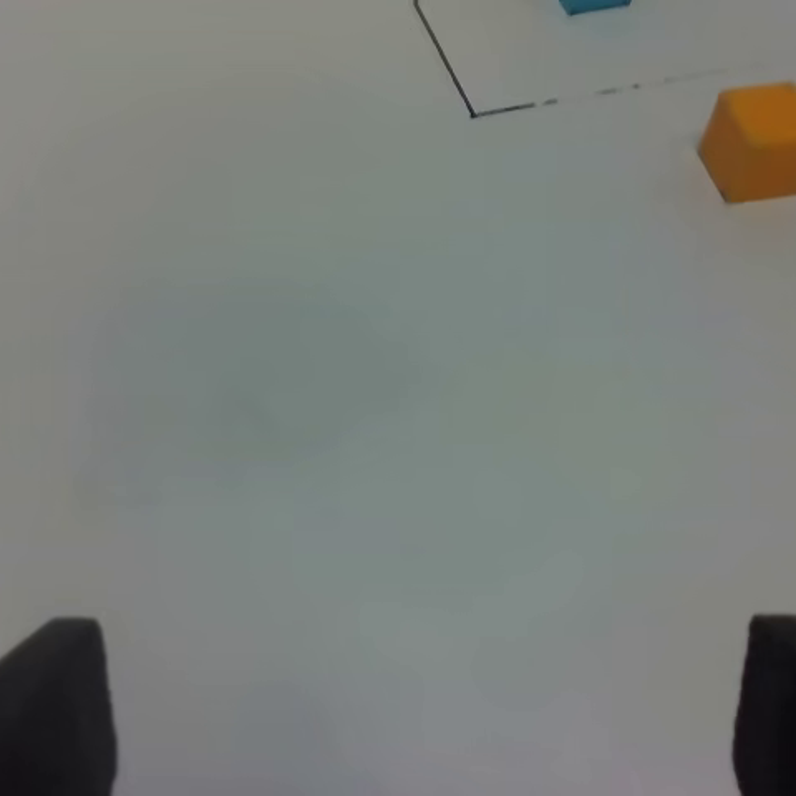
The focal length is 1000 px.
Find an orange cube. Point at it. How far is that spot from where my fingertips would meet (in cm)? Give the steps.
Where the fingertips would meet: pixel (435, 649), depth ≈ 12.4 cm
Orange cube: pixel (763, 143), depth ≈ 47.1 cm
Ahead = object depth − fingertip depth = 47.1 − 12.4 = 34.7 cm
Right of the fingertips ≈ 16.2 cm
Down from the fingertips ≈ -15.1 cm
Total distance = √(ahead² + right² + down²) = √(34.7² + 16.2² + (-15.1)²) = 41.2 cm
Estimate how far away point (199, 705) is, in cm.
34.4
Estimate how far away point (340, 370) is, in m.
0.43
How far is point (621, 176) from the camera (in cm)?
50.7
